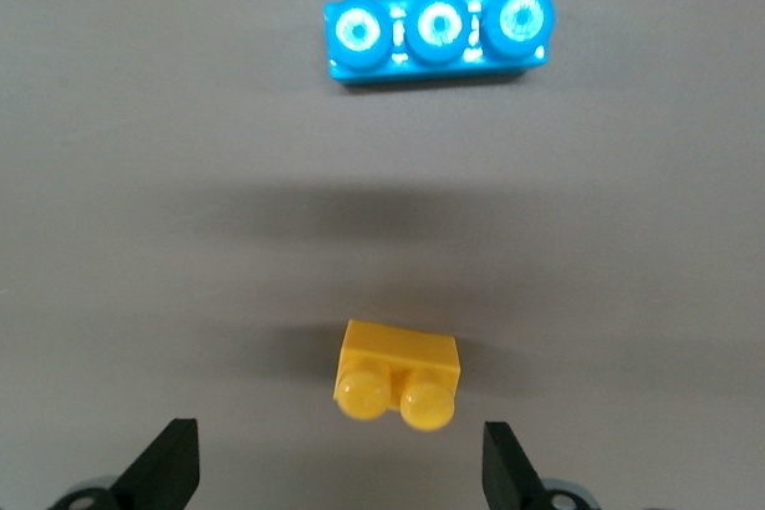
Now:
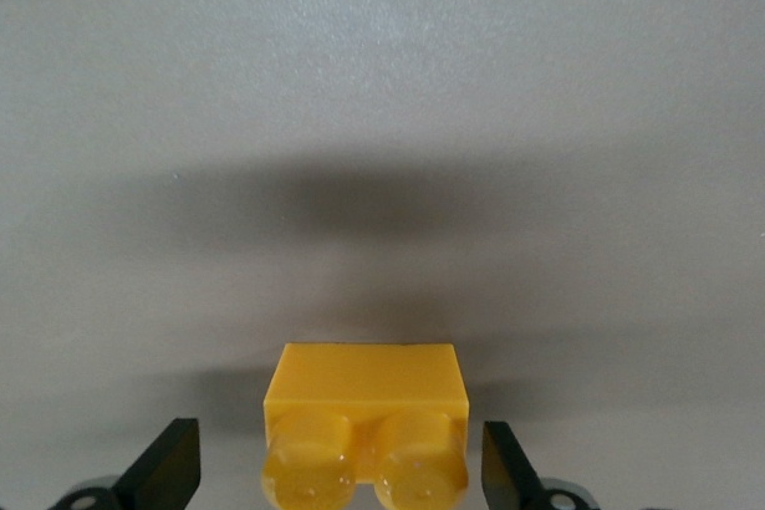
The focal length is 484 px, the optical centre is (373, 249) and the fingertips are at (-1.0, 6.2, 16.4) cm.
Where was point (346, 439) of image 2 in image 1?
[386, 377]
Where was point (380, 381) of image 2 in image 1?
[408, 350]
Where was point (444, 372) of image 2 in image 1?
[447, 351]
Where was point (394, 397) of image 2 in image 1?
[417, 360]
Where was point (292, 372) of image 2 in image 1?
[356, 337]
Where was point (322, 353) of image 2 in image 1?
[373, 329]
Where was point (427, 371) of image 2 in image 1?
[436, 348]
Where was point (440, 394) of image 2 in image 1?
[444, 362]
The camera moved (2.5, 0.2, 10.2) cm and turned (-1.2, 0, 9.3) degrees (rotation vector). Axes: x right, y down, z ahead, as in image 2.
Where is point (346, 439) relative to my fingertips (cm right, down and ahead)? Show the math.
Same point in image 1: (386, 377)
Lens distortion: small
Without the rotation = (386, 377) rotated by (1.2, 0, -9.3) degrees = (406, 363)
Shift in y = 363 - 439 = -76 px
Pixels from centre = 363 - 249 = 114 px
Depth = (focal length * move down - pixels from centre * move ahead) / shift = (484 * 0.2 - 114 * 10.2) / (-76) = (96.8 - 1162.8) / (-76) = -1066 / (-76) = 14.0 cm
Right of the camera = (x - centre x) * depth / focal length = (346 - 373) * 14.0 / 484 = -0.8 cm
Down from the camera = (y - centre y) * depth / focal length = (439 - 249) * 14.0 / 484 = 5.5 cm
From the fingertips = (right, down, depth) - fingertips = (-0.8, 5.5, 14.0) - (-1.0, 6.2, 16.4) = (0.2, -0.7, -2.4) cm
Would closing now pinch that exact spot? yes
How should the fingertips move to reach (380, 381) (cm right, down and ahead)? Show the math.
Same point in image 1: (408, 350)
Lens distortion: small
Without the rotation = (408, 350) rotated by (1.2, 0, -9.3) degrees = (423, 333)
Shift in y = 333 - 381 = -48 px
Pixels from centre = 333 - 249 = 84 px
Depth = (focal length * move down - pixels from centre * move ahead) / shift = (484 * 0.2 - 84 * 10.2) / (-48) = (96.8 - 856.8) / (-48) = -760 / (-48) = 15.8 cm
Right of the camera = (x - centre x) * depth / focal length = (380 - 373) * 15.8 / 484 = 0.2 cm
Down from the camera = (y - centre y) * depth / focal length = (381 - 249) * 15.8 / 484 = 4.3 cm
From the fingertips = (right, down, depth) - fingertips = (0.2, 4.3, 15.8) - (-1.0, 6.2, 16.4) = (1.2, -1.9, -0.6) cm
Would closing now pinch that exact spot? no
